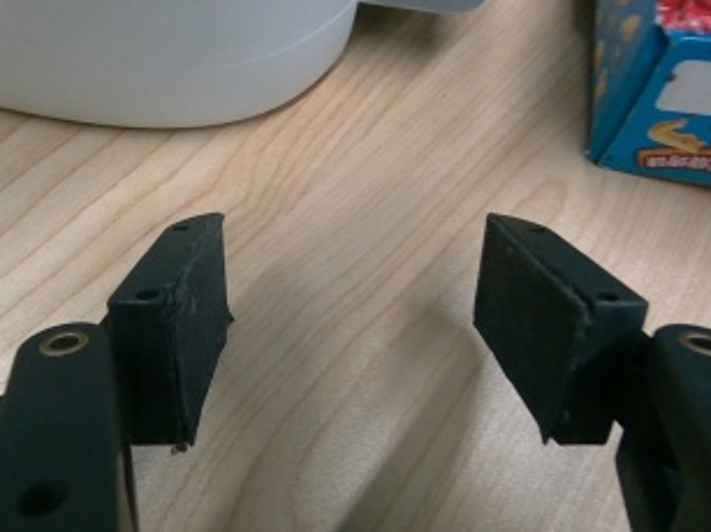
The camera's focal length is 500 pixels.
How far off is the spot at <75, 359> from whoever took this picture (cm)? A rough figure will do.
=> 6
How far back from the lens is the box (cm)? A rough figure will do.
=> 12
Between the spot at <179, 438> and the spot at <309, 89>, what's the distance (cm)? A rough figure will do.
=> 10
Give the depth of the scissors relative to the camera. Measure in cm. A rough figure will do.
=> Scissors not found.
